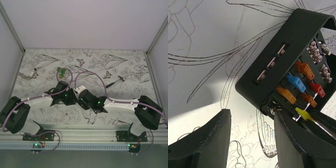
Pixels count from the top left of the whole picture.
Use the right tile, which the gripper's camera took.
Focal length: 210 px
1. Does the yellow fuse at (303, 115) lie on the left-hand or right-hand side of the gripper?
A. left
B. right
B
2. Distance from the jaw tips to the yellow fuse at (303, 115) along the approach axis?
1.3 cm
